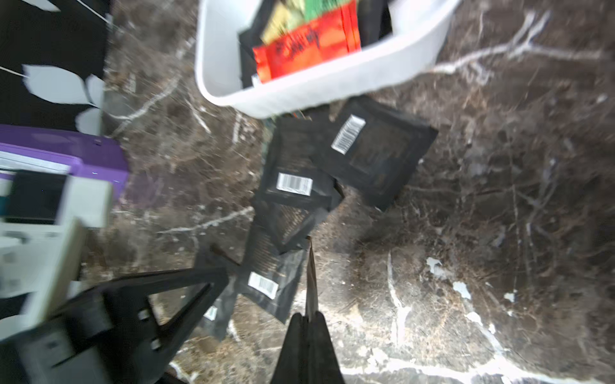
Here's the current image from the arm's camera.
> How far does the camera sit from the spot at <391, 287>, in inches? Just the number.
7.3
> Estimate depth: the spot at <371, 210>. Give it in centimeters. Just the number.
19.9
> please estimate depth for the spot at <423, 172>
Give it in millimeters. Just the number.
183
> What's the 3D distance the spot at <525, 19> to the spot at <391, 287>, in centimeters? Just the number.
21.9
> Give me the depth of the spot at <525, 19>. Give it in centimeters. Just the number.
16.2
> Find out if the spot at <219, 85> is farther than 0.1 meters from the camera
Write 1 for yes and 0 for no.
1
